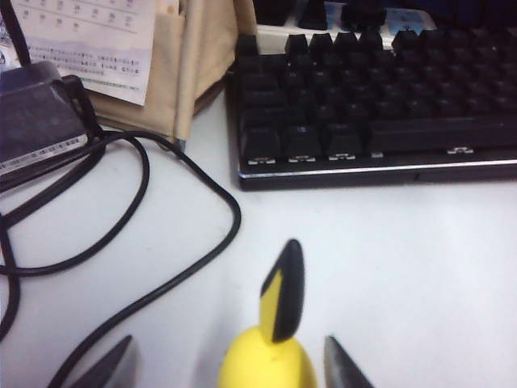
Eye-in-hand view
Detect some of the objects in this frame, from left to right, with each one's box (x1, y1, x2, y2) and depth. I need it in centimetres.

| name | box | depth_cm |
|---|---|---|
| black cable | [0, 0, 31, 66] | 21.3 |
| black cable | [0, 131, 241, 388] | 19.6 |
| black cable | [0, 213, 21, 342] | 15.6 |
| black cable | [5, 147, 105, 228] | 19.6 |
| white printed paper | [13, 0, 155, 105] | 23.1 |
| brown paper bag | [90, 0, 256, 141] | 22.0 |
| yellow toy figure | [219, 240, 317, 388] | 10.1 |
| black keyboard | [229, 30, 517, 189] | 22.4 |

